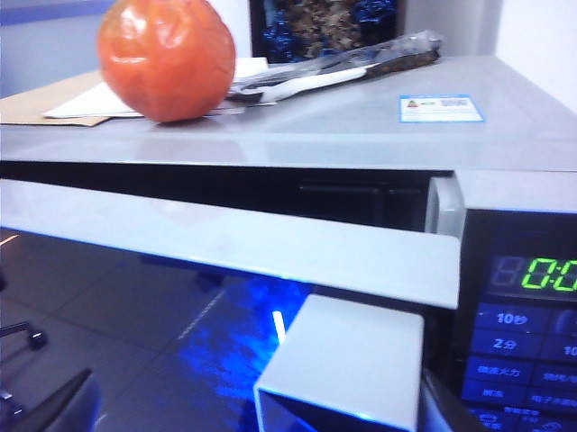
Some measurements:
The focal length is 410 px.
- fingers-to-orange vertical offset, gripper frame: Up 38 mm
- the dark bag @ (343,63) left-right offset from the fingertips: Right 45 mm
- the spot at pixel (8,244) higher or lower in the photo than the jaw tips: Higher
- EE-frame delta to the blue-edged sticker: Right 101 mm / up 1 mm / forward 205 mm
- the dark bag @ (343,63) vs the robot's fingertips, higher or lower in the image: Higher
